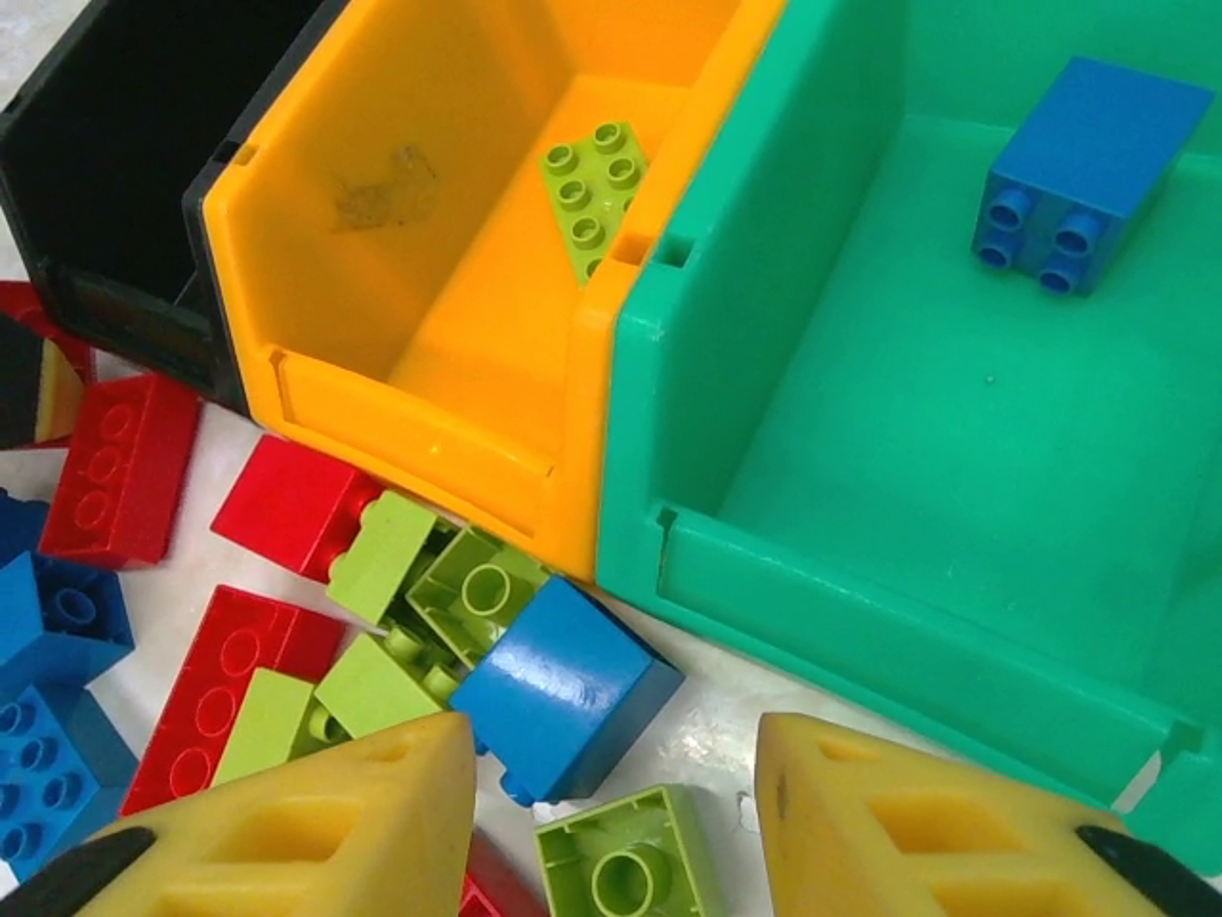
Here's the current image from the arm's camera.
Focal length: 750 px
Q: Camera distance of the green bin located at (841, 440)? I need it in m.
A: 0.193 meters
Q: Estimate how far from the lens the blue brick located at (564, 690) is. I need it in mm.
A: 164 millimeters
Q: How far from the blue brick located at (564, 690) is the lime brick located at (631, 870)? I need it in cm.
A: 4.2 centimeters
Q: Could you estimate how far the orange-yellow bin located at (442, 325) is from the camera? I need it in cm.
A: 25.0 centimeters
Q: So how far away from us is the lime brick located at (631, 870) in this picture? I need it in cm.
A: 16.4 centimeters
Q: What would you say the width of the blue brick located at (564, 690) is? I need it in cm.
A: 4.1 centimeters
